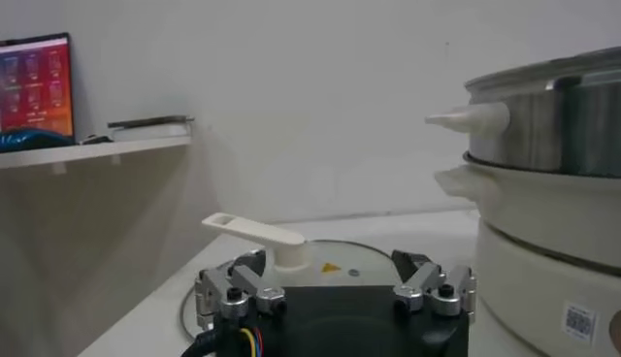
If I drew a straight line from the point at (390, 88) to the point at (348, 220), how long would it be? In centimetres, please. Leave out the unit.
27.9

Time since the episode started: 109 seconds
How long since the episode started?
109 seconds

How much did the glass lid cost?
Can't tell from the photo

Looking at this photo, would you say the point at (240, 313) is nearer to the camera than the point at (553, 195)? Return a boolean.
True

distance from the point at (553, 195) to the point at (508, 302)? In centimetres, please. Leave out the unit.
10.4

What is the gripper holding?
Nothing that can be seen

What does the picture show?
A robot gripper is in front of a white surface with a round glass lid and a stacked white and metal pot, with a shelf holding a lit screen on the left.

